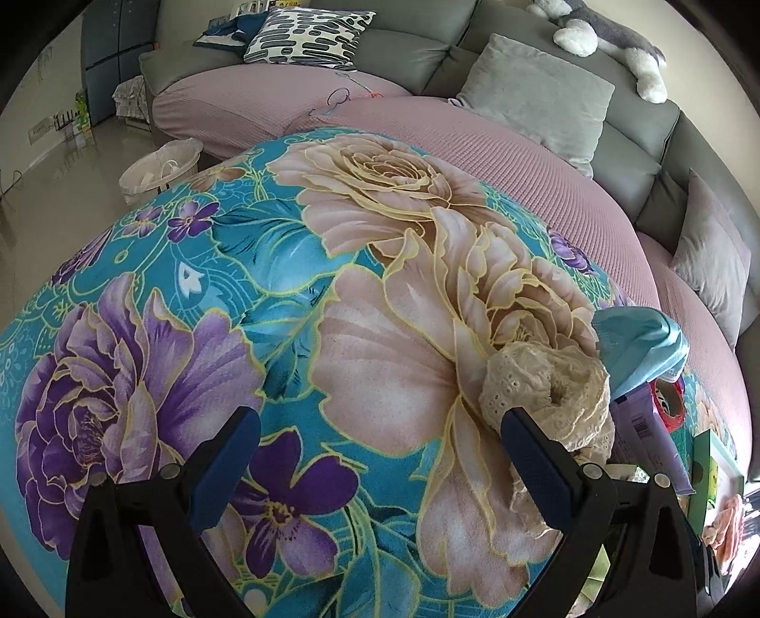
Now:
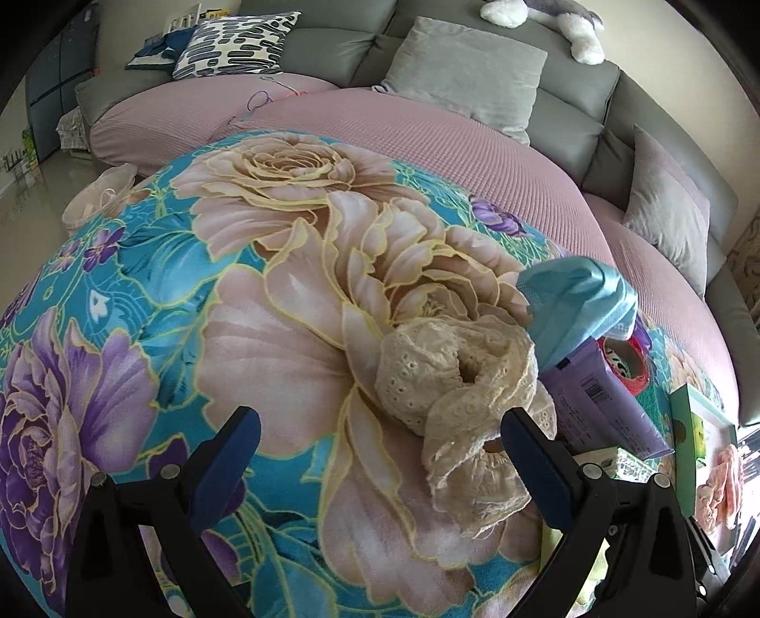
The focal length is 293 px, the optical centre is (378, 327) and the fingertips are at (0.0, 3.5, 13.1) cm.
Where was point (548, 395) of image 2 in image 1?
[612, 422]
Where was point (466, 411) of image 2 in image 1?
[555, 427]
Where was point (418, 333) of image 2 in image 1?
[519, 355]
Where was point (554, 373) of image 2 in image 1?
[613, 406]
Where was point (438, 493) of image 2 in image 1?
[517, 496]
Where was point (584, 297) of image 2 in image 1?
[651, 344]
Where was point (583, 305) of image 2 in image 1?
[649, 350]
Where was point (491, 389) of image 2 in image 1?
[576, 410]
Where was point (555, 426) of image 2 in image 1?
[610, 450]
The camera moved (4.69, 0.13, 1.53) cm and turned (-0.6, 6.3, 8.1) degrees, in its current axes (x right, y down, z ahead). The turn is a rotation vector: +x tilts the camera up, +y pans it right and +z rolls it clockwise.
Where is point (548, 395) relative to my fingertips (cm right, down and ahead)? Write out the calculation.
In image 1: (612, 422)
Lens distortion: too large to triangulate
Depth ≈ 13.0 cm
Right of the camera ≈ 8.8 cm
Down from the camera ≈ 3.5 cm
Offset = (right, down, depth) - fingertips = (8.8, 3.5, 13.0) - (0.0, 3.5, 13.1) = (8.8, 0.0, -0.1) cm
Would closing now pinch that exact spot? no
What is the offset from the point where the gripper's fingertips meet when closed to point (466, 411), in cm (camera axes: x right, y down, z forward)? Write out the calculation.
In image 1: (555, 427)
Lens distortion: too large to triangulate
Depth ≈ 11.2 cm
Right of the camera ≈ 3.6 cm
Down from the camera ≈ 3.4 cm
Offset = (right, down, depth) - fingertips = (3.6, 3.4, 11.2) - (0.0, 3.5, 13.1) = (3.6, -0.1, -1.9) cm
Would closing now pinch that exact spot? maybe
